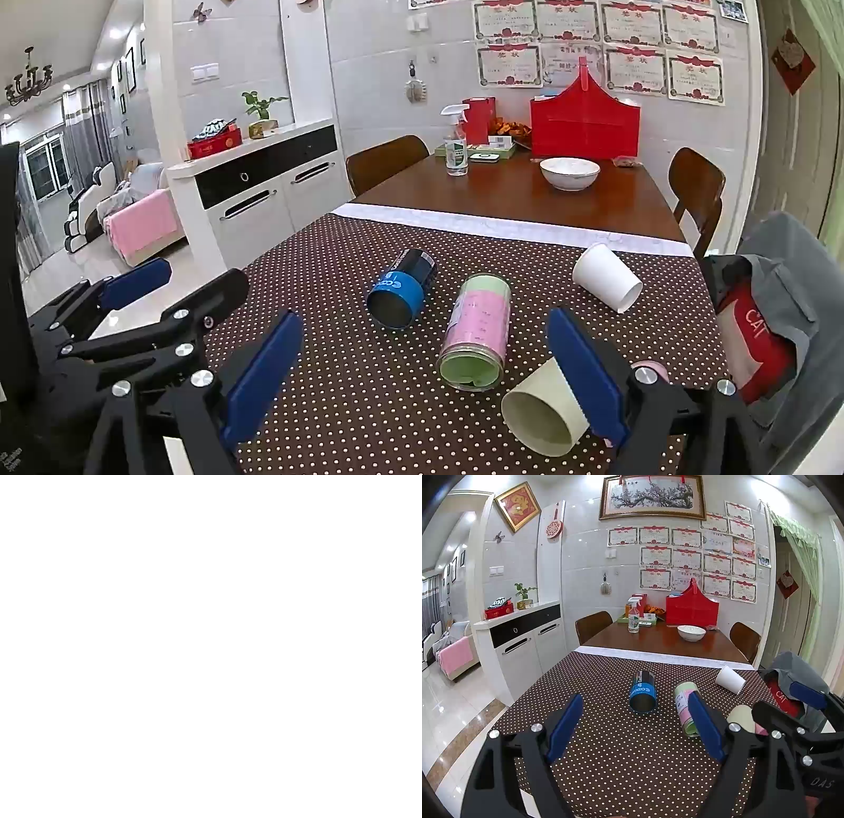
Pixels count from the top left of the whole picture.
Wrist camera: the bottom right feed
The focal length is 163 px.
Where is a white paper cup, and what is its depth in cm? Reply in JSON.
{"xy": [730, 680], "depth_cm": 43.7}
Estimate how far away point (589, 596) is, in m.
1.495
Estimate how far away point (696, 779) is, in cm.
21.4
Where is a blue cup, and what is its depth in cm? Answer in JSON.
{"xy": [643, 696], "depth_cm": 37.0}
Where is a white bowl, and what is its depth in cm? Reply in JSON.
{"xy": [692, 632], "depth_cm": 83.4}
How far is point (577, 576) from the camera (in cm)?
143.5
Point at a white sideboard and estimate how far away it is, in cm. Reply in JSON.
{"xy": [524, 638], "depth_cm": 113.4}
